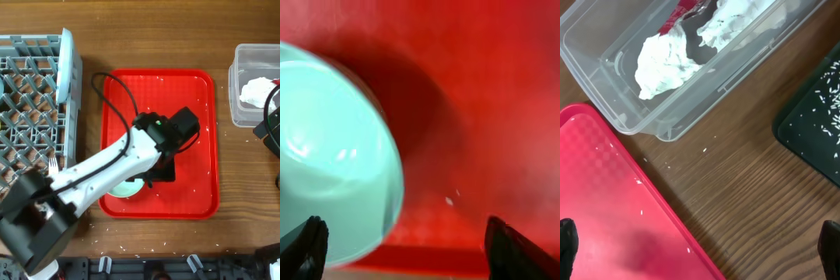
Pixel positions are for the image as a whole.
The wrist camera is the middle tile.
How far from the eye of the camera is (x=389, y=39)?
0.13 m

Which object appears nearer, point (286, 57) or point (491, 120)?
point (286, 57)

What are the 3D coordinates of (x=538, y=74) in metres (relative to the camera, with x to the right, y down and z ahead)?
(0.062, -0.034, 0.136)

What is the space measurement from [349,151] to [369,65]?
0.172ft

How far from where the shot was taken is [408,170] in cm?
16.2

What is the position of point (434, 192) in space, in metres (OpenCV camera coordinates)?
(0.009, 0.035, 0.170)

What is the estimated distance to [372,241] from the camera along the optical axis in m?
0.13

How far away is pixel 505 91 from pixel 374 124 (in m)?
0.07

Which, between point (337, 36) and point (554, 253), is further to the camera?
point (554, 253)

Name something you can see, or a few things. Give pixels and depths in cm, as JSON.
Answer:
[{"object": "red tray", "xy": [531, 117], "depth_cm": 14.7}]

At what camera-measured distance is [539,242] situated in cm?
19.0

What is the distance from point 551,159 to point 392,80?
0.11m

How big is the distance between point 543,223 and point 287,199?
177 millimetres

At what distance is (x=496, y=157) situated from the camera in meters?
0.16

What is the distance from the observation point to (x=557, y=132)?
15.1 cm

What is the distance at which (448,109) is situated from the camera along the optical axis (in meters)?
0.14

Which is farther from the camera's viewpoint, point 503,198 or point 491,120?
point 503,198

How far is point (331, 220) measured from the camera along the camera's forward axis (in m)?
0.15
